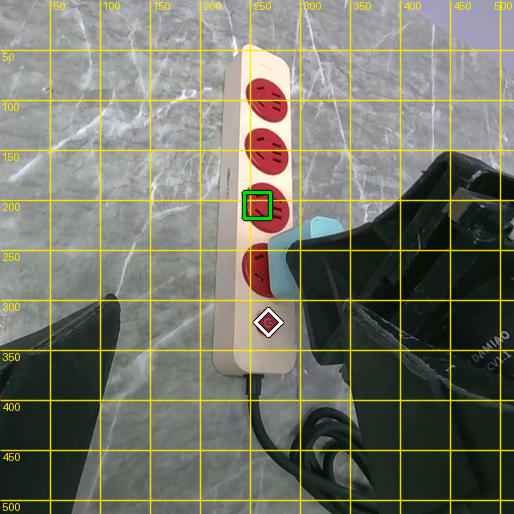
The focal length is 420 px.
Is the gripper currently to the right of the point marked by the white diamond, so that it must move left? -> Nope
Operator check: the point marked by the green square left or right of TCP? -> right
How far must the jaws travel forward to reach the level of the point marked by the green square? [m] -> 0.128
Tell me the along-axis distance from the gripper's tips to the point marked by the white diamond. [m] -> 0.057
